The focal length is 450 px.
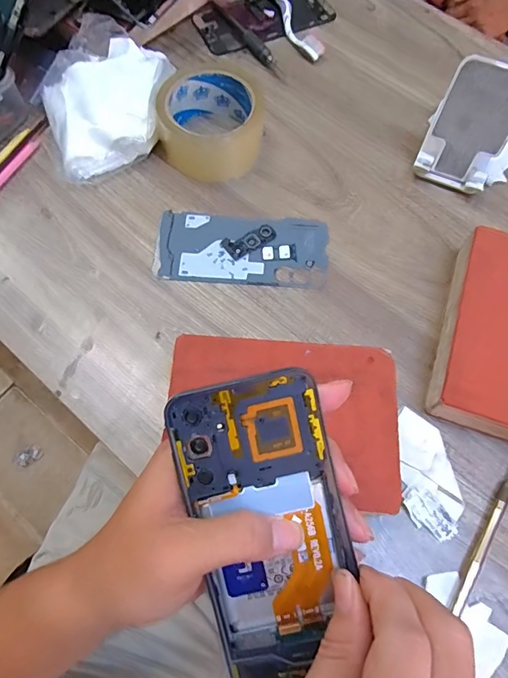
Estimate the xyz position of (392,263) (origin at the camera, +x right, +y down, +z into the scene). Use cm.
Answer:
(12.5, -6.8, 40.8)

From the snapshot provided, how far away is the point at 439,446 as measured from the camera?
0.334 m

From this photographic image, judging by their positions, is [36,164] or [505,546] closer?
[505,546]

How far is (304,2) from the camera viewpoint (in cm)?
52.3

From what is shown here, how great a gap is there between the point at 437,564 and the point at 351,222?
0.289 metres

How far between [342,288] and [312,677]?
0.920 feet

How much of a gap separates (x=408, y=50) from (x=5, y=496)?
113.5 cm

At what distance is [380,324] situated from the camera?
15.15 inches

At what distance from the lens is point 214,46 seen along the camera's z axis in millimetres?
501

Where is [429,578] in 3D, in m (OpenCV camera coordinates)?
(0.120, 0.164, 0.310)

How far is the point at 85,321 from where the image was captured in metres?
0.383

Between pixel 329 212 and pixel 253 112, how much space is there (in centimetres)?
11.2

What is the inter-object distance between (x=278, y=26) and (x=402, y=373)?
413 millimetres

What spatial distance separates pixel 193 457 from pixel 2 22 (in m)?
0.419

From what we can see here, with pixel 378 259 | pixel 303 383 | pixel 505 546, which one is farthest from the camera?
pixel 378 259

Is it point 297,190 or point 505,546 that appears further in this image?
point 297,190

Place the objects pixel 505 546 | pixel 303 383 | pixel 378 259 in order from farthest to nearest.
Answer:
pixel 378 259, pixel 505 546, pixel 303 383

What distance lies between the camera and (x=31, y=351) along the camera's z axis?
1.219ft

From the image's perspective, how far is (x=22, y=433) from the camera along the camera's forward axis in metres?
1.062

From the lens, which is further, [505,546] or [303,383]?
[505,546]

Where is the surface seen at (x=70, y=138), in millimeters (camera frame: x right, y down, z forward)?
(-168, -183, 415)

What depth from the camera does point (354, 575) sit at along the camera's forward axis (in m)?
0.228

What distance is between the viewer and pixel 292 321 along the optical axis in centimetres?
38.5
